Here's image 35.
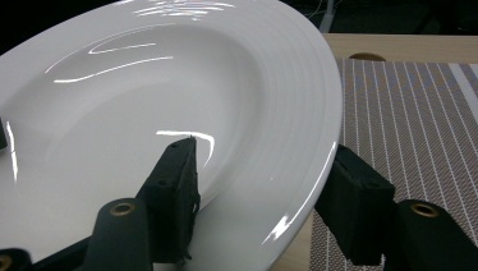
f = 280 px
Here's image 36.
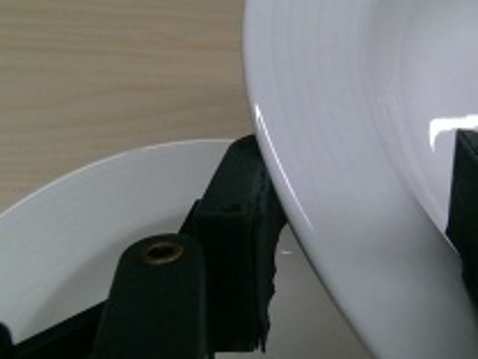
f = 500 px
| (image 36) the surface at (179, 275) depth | 3 inches |
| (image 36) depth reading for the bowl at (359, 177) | 3 inches |
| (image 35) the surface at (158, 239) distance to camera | 3 inches |
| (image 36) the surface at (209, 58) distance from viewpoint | 13 inches |
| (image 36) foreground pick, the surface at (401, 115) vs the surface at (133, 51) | The surface at (401, 115) |
